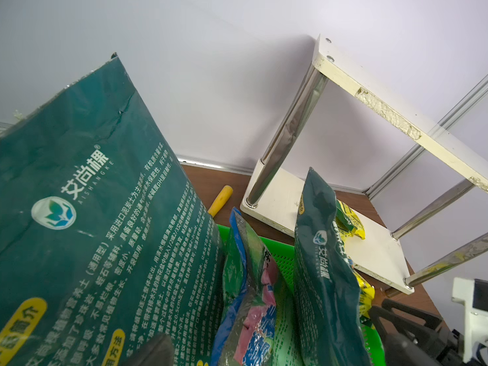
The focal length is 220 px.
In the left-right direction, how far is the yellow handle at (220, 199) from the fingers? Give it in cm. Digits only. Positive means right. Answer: -12.2
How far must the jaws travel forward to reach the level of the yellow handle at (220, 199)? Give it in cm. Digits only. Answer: 39.0
